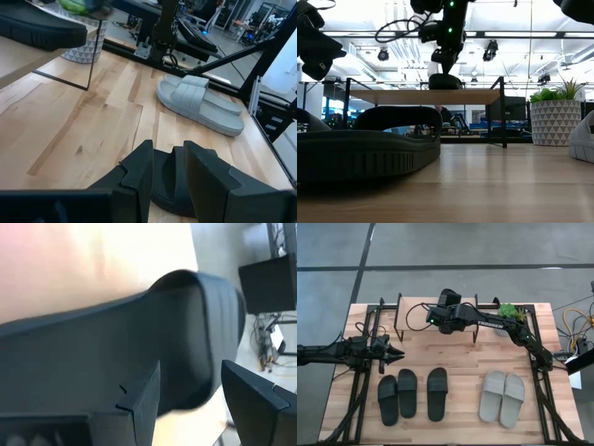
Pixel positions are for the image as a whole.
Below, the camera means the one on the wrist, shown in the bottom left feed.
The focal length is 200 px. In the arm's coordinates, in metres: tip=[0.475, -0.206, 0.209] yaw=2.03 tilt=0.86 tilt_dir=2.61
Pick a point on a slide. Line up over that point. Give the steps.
Slide: at (103, 365)
Where the gripper would land: (71, 356)
Gap right in the picture ≈ 0.043 m
Gap up in the picture ≈ -0.014 m
Picture right, in the arm's axes = (cos(yaw), sin(yaw)) = (cos(2.03), sin(2.03)) = (-0.443, 0.896)
Picture up, in the arm's axes = (-sin(yaw), cos(yaw)) = (-0.896, -0.443)
Move = gap right × picture right + gap up × picture up = 0.043 × (-0.443, 0.896) + (-0.014) × (-0.896, -0.443) = (-0.007, 0.045) m
Target = tip + move = (0.475, -0.206) + (-0.007, 0.045) = (0.468, -0.161) m
Distance to move = √((-0.007)² + 0.045²) = 0.046 m
Lined up before moving (within 0.02 m)? 0.046 ≥ 0.02, so no
